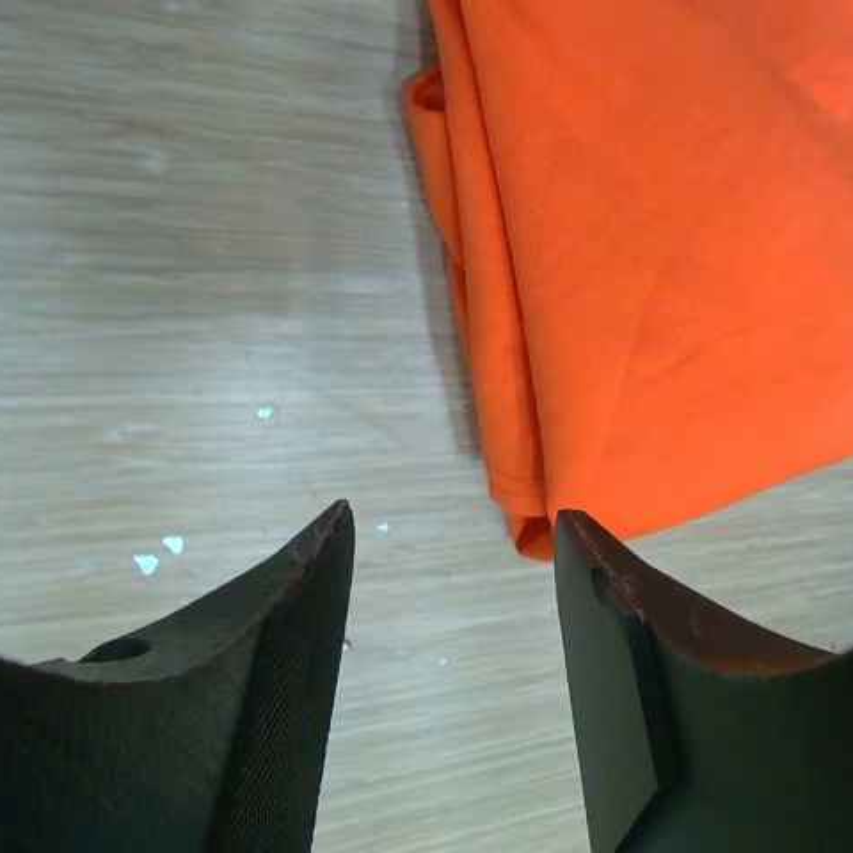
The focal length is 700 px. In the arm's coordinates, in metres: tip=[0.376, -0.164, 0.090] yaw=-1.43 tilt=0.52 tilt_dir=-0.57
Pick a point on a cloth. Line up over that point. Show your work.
Cloth: pixel (740, 226)
Spot straight below the gripper: (374, 384)
Error right in the image ~ 0.099 m
Error up in the image ~ 0.046 m
Image right, in the arm's axes = (cos(yaw), sin(yaw)) = (cos(-1.43), sin(-1.43)) = (0.140, -0.990)
Image up, in the arm's axes = (-sin(yaw), cos(yaw)) = (0.990, 0.140)
Move = error right * image right + error up * image up = 0.099 * (0.140, -0.990) + 0.046 * (0.990, 0.140) = (0.059, -0.092) m
Target = tip + move = (0.376, -0.164) + (0.059, -0.092) = (0.435, -0.256) m
Length of the move = sqrt(0.059**2 + (-0.092)**2) = 0.109 m
Lined up before moving (within 0.02 m)? 0.109 >= 0.02, so no
